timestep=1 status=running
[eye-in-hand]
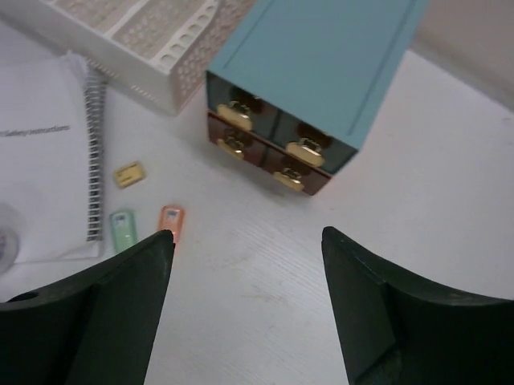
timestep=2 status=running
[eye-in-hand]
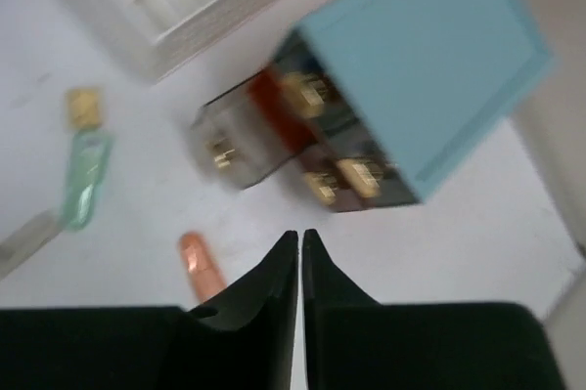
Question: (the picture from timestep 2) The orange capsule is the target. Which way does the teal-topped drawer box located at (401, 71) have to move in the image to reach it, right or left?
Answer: Left

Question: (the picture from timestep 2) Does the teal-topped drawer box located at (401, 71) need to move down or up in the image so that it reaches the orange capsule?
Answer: Down

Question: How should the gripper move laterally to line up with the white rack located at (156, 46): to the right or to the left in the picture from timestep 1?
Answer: Left

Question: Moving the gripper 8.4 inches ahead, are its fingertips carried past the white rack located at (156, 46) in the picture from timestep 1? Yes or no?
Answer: No

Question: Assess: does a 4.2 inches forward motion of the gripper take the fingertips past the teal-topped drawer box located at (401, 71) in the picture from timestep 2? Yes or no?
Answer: No

